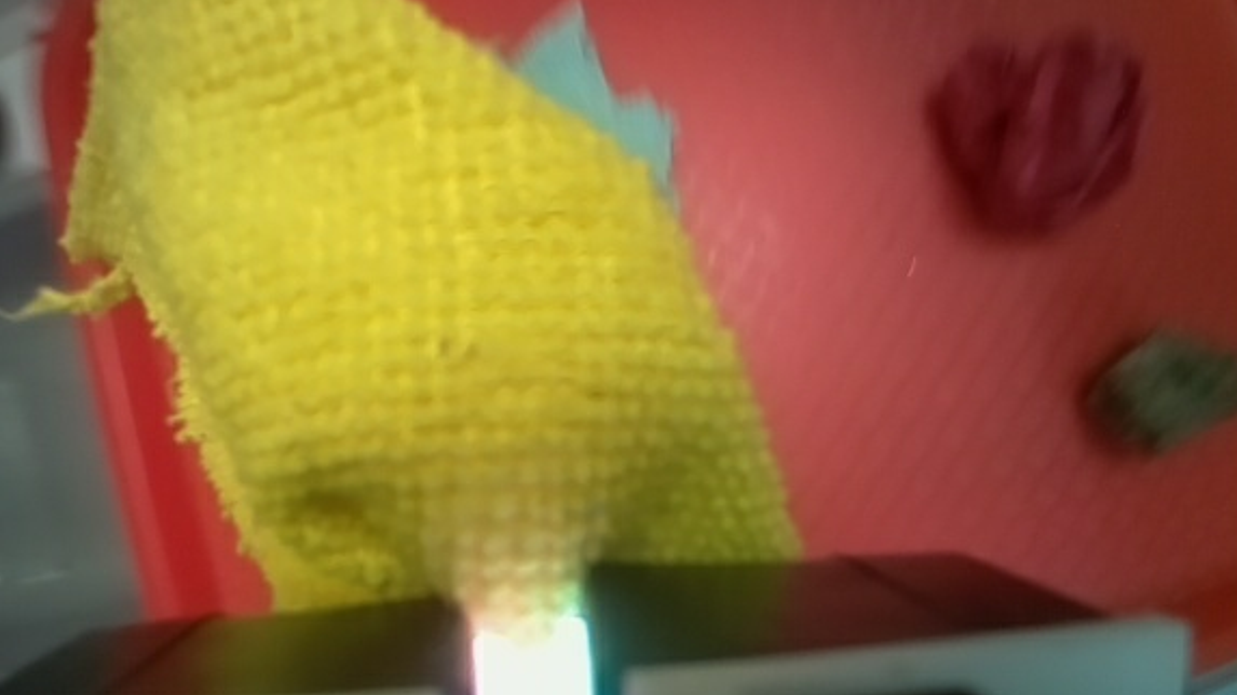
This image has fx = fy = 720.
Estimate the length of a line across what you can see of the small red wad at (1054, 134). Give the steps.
Real span ≈ 5.0 cm
Endpoints: (933, 144), (1140, 127)
Span in the image = √((1140 - 933)² + (144 - 127)²) = 208 px
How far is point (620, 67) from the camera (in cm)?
20.2
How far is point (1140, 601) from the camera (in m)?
0.191
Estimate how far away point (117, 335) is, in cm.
21.0
